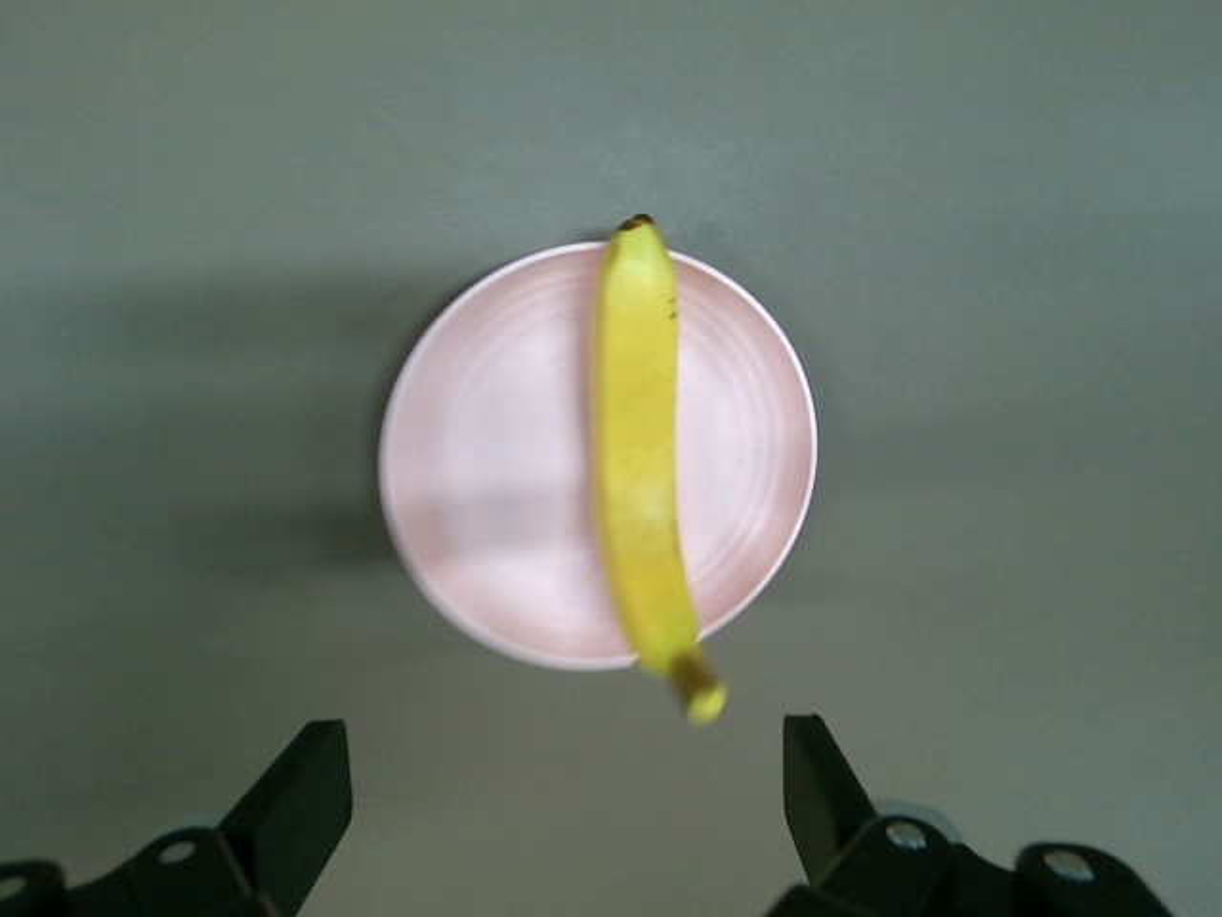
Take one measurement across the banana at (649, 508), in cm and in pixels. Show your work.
True span ~ 21.5 cm
Edges: (616, 233), (670, 682)
Span in pixels = sqrt((670 - 616)**2 + (682 - 233)**2) = 452 px
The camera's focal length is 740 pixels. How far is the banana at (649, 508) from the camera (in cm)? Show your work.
Depth = focal length * true span / span in pixels = 740 * 21.5 / 452 = 35.2 cm
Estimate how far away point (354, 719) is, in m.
0.368
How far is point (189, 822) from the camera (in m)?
0.368
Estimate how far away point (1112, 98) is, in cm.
35.1
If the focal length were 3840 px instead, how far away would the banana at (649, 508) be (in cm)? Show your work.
Depth = focal length * true span / span in pixels = 3840 * 21.5 / 452 = 182.7 cm
